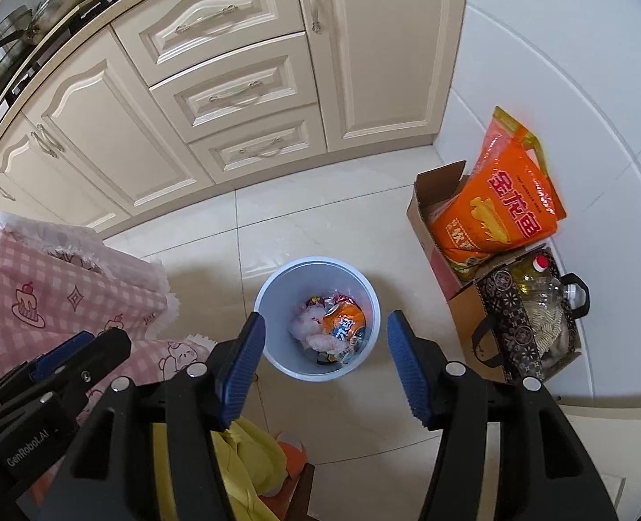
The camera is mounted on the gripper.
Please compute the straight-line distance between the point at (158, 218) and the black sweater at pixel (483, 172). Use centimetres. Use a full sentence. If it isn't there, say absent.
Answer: absent
Can you estimate how far the point at (259, 269) is from the point at (350, 224)? Use centimetres. Use a full sentence.
Answer: A string stretched from the point at (350, 224) to the point at (259, 269) would measure 32.5 cm.
How far from the camera would you say the point at (228, 27) is? Use centimetres. Use a full sentence.
Answer: Seen from the camera, the point at (228, 27) lies at a depth of 40.4 cm.
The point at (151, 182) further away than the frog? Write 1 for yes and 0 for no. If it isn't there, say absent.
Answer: absent
At which pixel can you see a blue bin, and how far away, in centimetres? If it isn't there, say absent.
Answer: (279, 291), 60.3 cm
Locate a cardboard box with one point. If it isn't there, say absent.
Answer: (431, 205)
